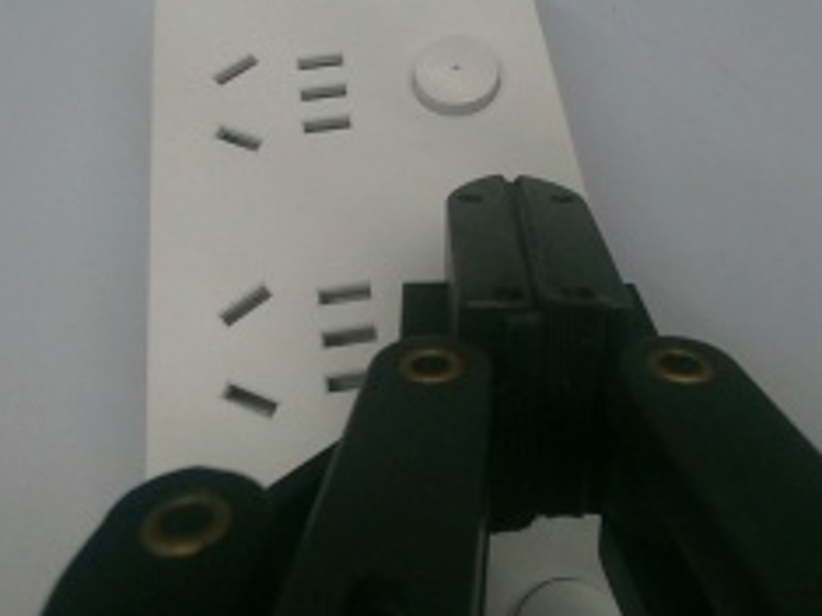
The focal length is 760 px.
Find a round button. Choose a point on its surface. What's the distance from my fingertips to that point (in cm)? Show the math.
Where the fingertips would meet: pixel (485, 261), depth: about 11.2 cm
Round button: pixel (456, 75), depth: about 12.3 cm
Forward = object depth - fingertip depth = 12.3 - 11.2 = 1.1 cm
Right of the fingertips: about -0.4 cm
Down from the fingertips: about -2.9 cm
Straight-line distance = sqrt(forward^2 + right^2 + down^2) = sqrt(1.1^2 + (-0.4)^2 + (-2.9)^2) = 3.1 cm
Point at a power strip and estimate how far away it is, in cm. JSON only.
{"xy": [358, 89], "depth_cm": 12.3}
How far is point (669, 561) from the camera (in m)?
0.062
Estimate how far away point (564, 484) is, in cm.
7.6
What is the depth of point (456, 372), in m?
0.071
